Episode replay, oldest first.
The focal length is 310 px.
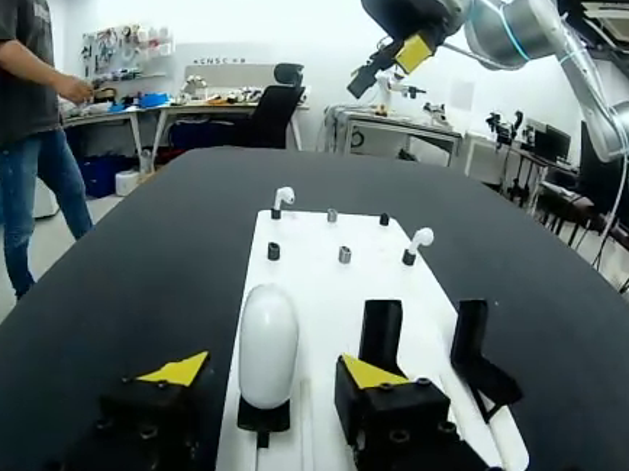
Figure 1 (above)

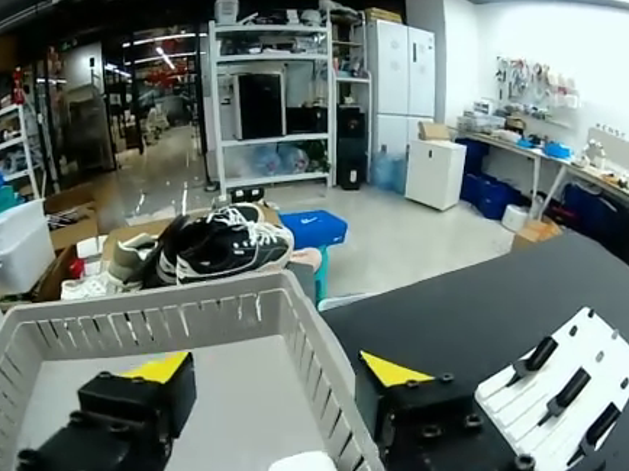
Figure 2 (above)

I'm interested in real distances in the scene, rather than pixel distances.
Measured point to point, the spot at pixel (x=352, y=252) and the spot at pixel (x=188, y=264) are 162.8 cm apart.
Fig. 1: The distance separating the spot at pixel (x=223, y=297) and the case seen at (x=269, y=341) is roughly 12.0 cm.
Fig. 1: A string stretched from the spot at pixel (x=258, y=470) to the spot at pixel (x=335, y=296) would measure 13.5 cm.
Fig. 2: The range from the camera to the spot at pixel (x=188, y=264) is 49.7 cm.
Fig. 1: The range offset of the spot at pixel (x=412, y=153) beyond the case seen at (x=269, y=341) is 303.6 cm.
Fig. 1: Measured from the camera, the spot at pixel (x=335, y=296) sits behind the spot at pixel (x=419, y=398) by 14.5 cm.
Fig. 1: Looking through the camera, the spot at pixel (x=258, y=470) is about 10.2 cm away.
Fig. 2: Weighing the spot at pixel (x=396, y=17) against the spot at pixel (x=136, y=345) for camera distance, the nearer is the spot at pixel (x=136, y=345).
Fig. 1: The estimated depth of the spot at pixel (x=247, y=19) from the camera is 239.1 cm.
